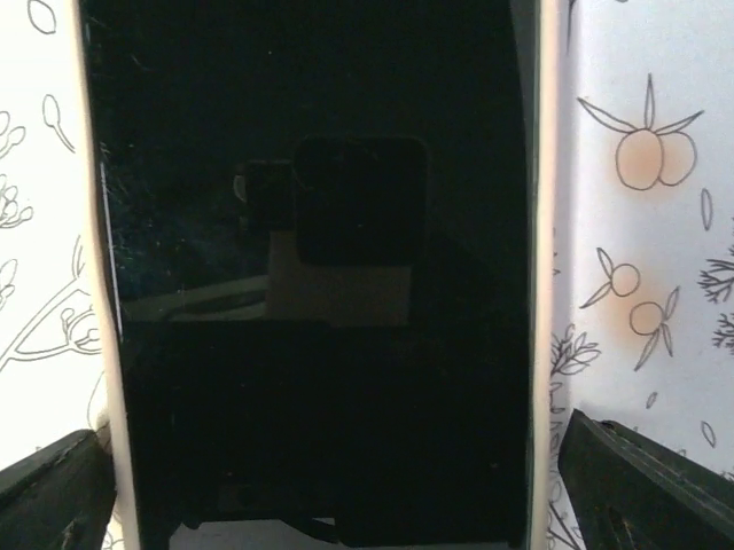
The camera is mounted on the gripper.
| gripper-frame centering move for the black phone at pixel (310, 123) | left: 7 millimetres; up: 59 millimetres |
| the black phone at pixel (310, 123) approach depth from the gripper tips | 17 millimetres |
